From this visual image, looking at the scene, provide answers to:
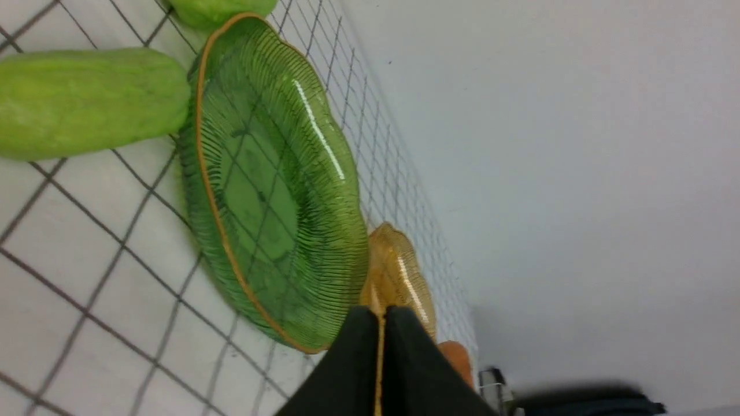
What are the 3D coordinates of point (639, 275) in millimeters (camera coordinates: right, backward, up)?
(415, -818, -95)

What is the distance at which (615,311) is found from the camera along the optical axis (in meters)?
0.875

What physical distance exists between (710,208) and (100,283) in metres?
0.780

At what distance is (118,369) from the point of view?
193 mm

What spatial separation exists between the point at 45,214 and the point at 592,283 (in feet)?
2.674

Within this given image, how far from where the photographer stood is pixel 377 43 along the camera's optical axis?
0.623 metres

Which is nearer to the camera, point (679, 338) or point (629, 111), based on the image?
point (629, 111)

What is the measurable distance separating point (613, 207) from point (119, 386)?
2.307 feet

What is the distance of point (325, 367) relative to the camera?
0.286 ft

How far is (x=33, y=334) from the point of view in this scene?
0.547 ft

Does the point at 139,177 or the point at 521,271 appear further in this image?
the point at 521,271

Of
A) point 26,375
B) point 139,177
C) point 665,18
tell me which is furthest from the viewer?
point 665,18

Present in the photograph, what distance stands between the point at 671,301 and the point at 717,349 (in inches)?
6.52

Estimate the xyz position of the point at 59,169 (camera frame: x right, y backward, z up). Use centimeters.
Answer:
(-11.4, -19.1, 1.7)

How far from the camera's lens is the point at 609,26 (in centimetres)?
58.6

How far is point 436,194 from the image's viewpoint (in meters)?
0.752

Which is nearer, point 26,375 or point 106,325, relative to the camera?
point 26,375

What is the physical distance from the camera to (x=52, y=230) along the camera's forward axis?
0.183m

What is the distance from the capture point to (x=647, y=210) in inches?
29.11

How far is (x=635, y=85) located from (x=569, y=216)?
0.683 ft

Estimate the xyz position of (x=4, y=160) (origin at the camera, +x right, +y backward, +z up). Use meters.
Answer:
(-0.120, -0.171, 0.018)

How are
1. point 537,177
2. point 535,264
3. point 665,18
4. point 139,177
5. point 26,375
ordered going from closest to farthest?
1. point 26,375
2. point 139,177
3. point 665,18
4. point 537,177
5. point 535,264

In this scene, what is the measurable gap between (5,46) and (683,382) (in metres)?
1.136
